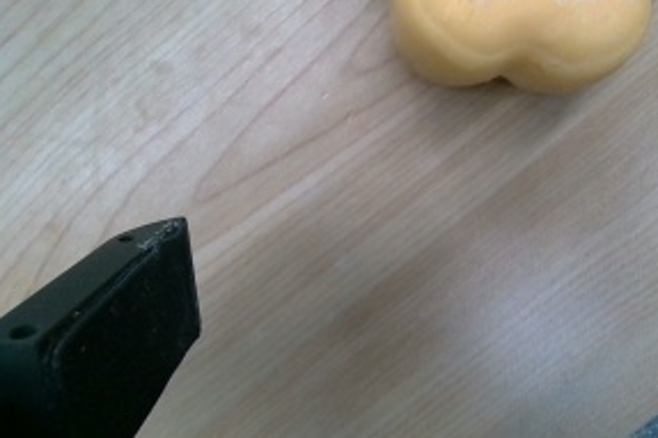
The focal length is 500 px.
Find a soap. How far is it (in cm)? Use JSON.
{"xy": [528, 8], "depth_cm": 9.0}
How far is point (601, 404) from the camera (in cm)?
14.0
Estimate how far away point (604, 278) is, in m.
0.135
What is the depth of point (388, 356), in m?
0.135
